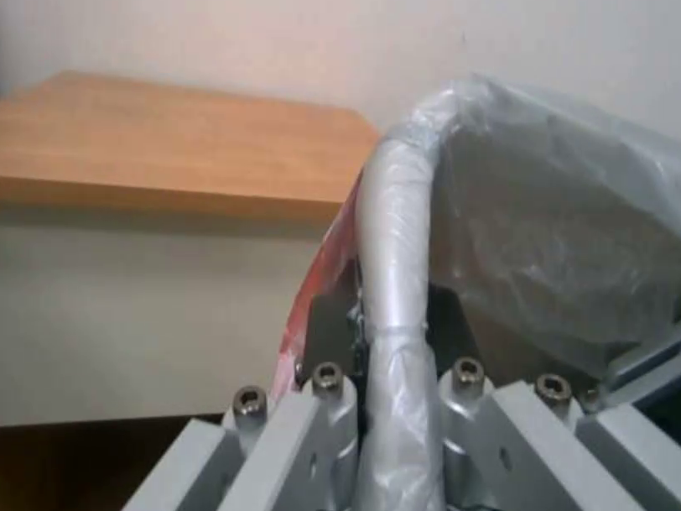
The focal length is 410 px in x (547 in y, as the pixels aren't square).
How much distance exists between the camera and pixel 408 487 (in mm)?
89

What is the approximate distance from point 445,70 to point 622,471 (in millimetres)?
657

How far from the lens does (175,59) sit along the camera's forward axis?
0.563 meters

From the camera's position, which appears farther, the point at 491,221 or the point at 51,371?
the point at 51,371

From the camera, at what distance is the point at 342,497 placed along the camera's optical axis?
0.098 metres

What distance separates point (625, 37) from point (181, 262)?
826mm

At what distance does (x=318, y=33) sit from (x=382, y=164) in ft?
1.717

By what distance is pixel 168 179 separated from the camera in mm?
305

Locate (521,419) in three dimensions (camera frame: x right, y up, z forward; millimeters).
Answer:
(36, -24, 80)

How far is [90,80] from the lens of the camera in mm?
524

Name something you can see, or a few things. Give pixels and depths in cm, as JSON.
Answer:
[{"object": "trash can", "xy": [401, 222], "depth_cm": 11.7}]

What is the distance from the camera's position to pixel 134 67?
555 millimetres

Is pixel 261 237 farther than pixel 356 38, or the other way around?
pixel 356 38

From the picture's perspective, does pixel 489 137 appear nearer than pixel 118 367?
Yes

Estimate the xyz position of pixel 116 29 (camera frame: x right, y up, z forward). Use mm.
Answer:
(-294, 223, 536)

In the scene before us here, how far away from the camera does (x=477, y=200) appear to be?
0.500 ft

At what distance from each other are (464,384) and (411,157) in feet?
0.177

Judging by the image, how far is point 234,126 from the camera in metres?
0.439
